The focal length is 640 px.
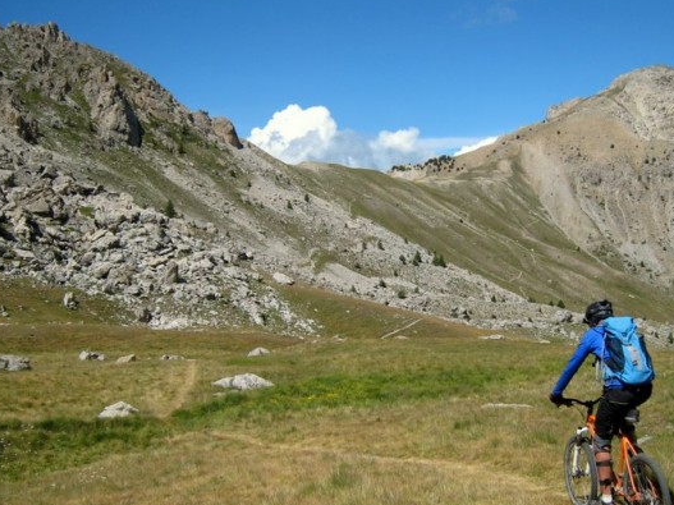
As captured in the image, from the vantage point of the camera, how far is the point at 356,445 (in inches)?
884

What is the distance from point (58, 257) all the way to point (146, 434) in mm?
58048

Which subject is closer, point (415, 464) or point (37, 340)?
point (415, 464)

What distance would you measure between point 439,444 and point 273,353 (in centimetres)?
3375

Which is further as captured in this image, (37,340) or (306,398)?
(37,340)

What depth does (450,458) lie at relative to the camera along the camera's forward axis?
727 inches

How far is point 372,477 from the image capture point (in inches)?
593

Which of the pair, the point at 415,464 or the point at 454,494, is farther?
the point at 415,464

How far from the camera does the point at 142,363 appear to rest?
154ft

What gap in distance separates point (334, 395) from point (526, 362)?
15320 mm

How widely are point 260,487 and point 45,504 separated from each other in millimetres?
5843

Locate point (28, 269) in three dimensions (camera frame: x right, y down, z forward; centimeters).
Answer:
(-3456, 208, 7596)

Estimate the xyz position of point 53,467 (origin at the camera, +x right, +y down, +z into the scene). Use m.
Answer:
(-10.73, 8.21, 24.98)

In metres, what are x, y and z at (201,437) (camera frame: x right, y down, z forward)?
(-5.85, 8.09, 28.04)

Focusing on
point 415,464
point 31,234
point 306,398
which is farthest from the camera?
point 31,234

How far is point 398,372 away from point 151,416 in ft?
50.1

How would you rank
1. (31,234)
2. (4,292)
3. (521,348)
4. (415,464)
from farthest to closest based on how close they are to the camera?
1. (31,234)
2. (4,292)
3. (521,348)
4. (415,464)

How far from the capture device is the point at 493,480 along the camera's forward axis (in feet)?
49.2

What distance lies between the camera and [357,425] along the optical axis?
26364 millimetres

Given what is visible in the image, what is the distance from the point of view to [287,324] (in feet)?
258

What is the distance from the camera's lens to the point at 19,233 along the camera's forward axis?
81.3m

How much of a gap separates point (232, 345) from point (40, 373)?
21.7 meters

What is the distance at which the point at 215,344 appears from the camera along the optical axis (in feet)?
194
